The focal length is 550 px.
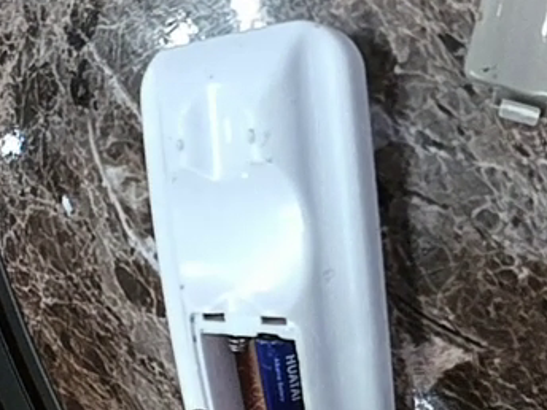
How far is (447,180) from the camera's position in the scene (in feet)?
0.342

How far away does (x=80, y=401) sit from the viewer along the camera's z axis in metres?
0.164

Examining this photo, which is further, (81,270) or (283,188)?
(81,270)

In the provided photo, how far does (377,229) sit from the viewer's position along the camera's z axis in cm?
9.9

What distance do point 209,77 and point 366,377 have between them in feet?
0.213

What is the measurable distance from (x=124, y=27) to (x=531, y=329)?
0.121 metres

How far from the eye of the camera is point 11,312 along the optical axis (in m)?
0.173

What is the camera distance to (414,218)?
0.356ft

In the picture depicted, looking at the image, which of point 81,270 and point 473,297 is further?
point 81,270

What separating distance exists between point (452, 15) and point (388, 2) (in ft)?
0.044

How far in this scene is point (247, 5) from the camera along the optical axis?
0.118 metres

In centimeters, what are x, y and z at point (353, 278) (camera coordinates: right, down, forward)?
(1.4, 1.3, 9.8)

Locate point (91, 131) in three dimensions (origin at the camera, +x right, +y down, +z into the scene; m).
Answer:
(-0.050, -0.020, 0.144)

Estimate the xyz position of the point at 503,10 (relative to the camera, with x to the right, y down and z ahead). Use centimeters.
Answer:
(4.1, -3.5, 8.7)

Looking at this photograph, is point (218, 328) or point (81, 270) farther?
point (81, 270)

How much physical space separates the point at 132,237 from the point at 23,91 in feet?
0.199

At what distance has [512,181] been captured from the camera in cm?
9.8

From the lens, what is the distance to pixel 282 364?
4.11 inches

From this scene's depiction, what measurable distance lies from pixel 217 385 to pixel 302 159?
0.053 meters

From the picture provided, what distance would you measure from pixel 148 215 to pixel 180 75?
0.045 meters

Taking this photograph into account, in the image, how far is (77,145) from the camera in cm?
14.7
